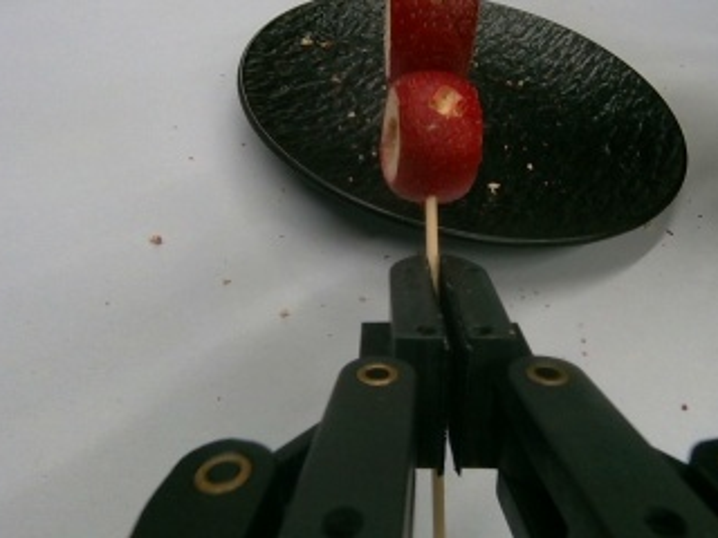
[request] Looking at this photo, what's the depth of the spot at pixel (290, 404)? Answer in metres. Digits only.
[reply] 0.144
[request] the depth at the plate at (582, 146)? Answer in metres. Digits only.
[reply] 0.225
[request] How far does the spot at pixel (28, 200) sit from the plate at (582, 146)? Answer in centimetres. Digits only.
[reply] 23.4
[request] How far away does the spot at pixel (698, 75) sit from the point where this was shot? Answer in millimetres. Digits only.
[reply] 313
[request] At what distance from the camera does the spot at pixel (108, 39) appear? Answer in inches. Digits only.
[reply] 10.5
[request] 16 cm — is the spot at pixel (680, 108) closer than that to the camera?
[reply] no
